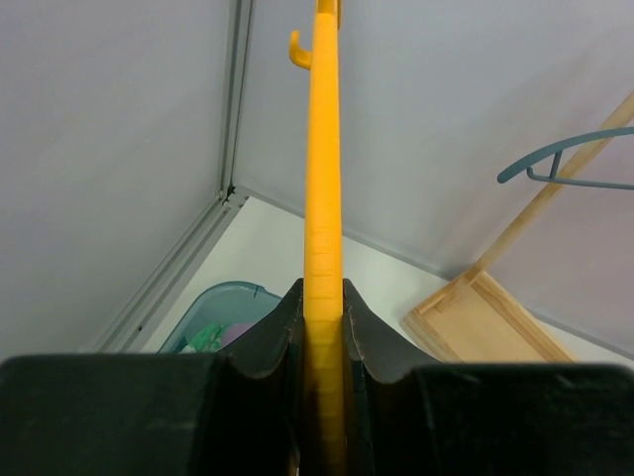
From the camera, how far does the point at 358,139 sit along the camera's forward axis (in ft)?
2.397

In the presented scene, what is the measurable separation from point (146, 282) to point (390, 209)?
506 mm

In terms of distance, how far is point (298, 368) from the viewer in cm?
8.7

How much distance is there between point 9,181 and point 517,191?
2.422 feet

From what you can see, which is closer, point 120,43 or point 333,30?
point 333,30

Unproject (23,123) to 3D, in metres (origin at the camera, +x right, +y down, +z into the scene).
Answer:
(-0.271, -0.104, 0.347)

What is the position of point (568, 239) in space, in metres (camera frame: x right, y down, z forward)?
(0.476, 0.002, 0.742)

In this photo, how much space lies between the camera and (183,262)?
30.00 inches

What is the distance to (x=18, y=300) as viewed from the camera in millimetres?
433

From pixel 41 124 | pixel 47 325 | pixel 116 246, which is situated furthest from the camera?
pixel 116 246

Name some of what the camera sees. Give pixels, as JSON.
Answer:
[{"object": "hanger", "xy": [322, 149]}]

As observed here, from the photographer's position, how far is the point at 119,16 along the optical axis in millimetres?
401

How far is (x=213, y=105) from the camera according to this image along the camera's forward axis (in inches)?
27.62

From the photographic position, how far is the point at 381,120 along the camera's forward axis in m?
0.691

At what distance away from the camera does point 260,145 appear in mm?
809

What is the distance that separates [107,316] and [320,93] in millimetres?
651

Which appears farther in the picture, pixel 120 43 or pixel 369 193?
pixel 369 193

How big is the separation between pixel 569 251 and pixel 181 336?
731 mm
